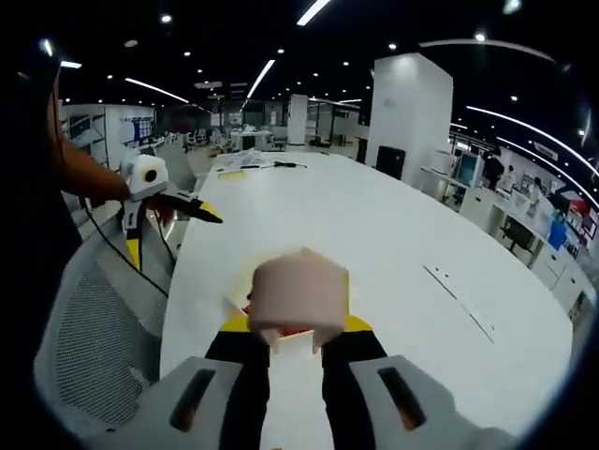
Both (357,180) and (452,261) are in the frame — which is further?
(357,180)

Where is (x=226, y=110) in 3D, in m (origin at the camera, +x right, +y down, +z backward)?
(-2.482, -4.096, -5.730)

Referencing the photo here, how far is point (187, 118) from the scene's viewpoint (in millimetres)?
5454

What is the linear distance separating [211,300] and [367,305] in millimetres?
281

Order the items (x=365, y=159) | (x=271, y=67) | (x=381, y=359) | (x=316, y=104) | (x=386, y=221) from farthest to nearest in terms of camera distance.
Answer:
(x=316, y=104) → (x=271, y=67) → (x=365, y=159) → (x=386, y=221) → (x=381, y=359)

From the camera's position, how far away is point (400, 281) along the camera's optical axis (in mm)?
379

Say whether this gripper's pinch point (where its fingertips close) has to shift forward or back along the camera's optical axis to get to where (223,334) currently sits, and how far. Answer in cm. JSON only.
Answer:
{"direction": "back", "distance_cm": 5.0}

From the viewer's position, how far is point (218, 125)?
5.847 meters

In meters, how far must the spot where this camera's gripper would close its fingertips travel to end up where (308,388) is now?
0.166

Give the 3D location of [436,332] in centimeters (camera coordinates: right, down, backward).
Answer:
(25.4, 19.1, -25.6)

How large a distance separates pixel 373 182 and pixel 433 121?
8.129 feet

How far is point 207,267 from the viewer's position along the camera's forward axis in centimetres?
38.1

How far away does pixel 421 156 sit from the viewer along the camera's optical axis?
2433 mm

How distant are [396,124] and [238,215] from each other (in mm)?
2988

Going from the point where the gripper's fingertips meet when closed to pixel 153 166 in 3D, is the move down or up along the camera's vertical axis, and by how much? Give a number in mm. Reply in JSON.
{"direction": "up", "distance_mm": 155}

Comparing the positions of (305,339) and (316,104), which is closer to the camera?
(305,339)

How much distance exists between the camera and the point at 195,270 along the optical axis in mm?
369

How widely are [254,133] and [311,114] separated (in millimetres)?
2195

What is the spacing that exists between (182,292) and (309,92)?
7076 mm

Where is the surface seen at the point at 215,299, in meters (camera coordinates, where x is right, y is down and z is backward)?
(-0.144, 0.128, -0.314)

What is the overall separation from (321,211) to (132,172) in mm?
557

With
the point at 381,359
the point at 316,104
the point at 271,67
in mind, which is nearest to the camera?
the point at 381,359

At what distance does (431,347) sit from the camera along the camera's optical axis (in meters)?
0.231

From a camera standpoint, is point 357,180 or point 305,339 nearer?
point 305,339

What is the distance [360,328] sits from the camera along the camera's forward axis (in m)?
0.082

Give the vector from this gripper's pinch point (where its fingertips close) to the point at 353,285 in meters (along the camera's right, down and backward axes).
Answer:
(0.100, 0.060, -0.243)

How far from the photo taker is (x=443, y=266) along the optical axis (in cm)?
42.1
